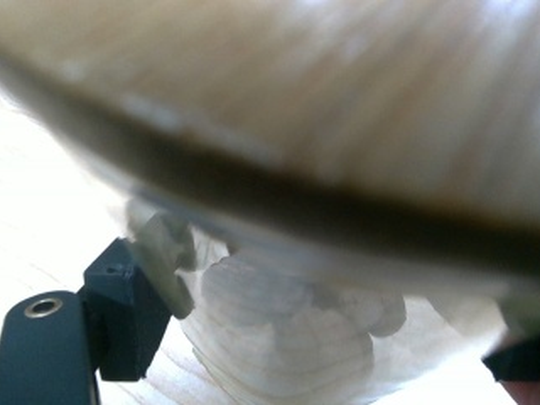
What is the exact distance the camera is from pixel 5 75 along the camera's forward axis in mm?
238

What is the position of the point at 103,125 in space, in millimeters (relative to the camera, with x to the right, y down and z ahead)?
(-92, -42, 203)

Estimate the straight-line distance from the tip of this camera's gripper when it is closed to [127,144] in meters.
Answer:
0.128

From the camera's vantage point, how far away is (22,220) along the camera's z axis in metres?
0.186

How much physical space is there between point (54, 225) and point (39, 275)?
0.027m

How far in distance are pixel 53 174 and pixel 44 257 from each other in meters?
0.051

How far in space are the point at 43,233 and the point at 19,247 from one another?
1.2cm

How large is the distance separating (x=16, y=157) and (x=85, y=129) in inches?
1.64

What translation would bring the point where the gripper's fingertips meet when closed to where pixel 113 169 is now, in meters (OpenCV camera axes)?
(-0.095, -0.024, 0.088)

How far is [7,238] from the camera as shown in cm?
18.0

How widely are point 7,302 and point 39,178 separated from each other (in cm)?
7.0

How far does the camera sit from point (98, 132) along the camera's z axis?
0.205 metres

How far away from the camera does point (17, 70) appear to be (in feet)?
0.767

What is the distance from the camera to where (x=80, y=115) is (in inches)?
8.27

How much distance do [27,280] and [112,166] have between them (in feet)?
0.227

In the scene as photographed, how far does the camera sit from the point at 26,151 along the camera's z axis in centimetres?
21.0

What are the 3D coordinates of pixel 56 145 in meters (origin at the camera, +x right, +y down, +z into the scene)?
(-0.124, -0.033, 0.214)

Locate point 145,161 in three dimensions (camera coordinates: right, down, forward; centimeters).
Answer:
(-6.5, -2.2, 19.4)

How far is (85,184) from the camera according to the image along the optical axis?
200mm

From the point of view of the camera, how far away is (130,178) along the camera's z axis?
0.197 m
